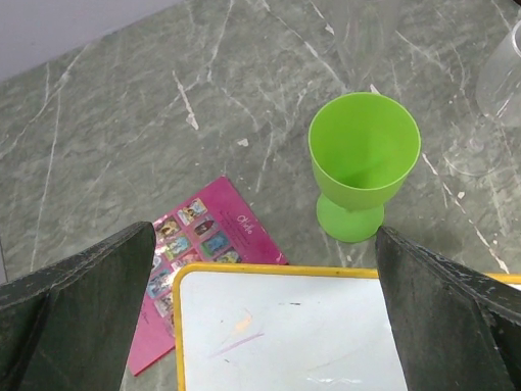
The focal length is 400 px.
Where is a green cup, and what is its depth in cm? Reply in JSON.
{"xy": [365, 138], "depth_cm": 36.0}
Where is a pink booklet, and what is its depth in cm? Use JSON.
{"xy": [215, 227], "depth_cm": 45.6}
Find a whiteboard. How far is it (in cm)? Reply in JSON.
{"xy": [285, 349], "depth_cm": 30.7}
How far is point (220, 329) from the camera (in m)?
0.310
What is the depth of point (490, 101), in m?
0.345
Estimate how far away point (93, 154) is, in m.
0.520
